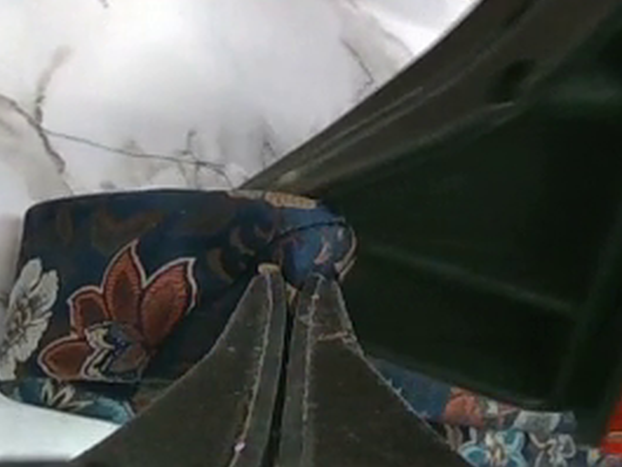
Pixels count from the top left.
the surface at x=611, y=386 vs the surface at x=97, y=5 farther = surface at x=97, y=5
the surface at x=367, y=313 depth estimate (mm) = 177
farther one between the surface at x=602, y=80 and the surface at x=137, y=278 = surface at x=137, y=278
